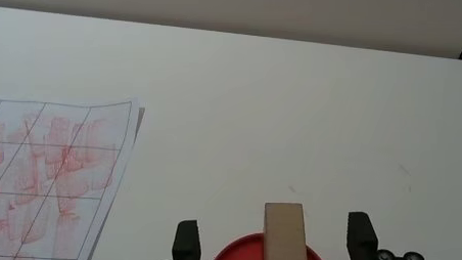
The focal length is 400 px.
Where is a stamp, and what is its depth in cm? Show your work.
Position in the image: (283, 255)
Edge pixels: (263, 258), (305, 256)
Size in pixels = sqrt((305 - 263)^2 + (258 - 256)^2) = 42 px
Physical size ≈ 1.6 cm
Distance from the camera = focal length * physical size / size in pixels = 400 * 1.6 / 42 = 15.2 cm
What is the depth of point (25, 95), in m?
0.282
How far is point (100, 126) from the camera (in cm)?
26.8
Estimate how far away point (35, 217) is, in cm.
22.2
